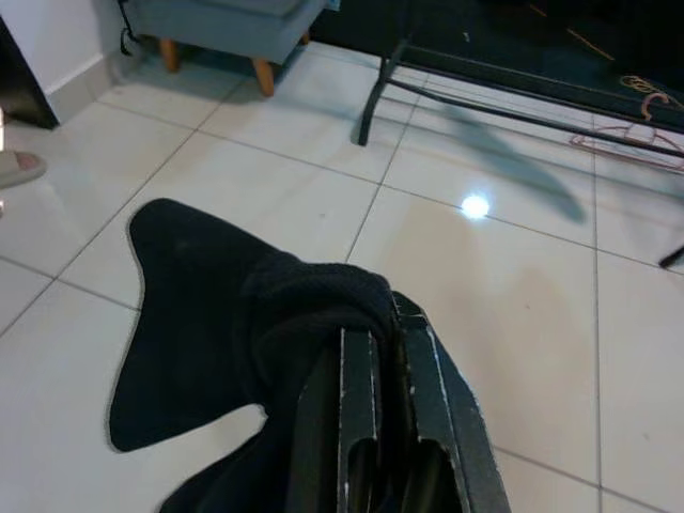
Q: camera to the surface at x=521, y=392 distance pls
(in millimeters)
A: Maybe 840 mm.
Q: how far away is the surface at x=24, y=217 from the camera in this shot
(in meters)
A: Estimated at 0.978 m.
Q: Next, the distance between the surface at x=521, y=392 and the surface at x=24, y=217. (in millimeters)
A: They're about 1127 mm apart.
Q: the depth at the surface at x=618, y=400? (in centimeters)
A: Estimated at 84.9 cm.
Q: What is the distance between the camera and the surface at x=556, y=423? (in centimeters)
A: Around 81.4 cm.
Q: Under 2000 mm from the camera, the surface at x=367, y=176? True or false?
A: true
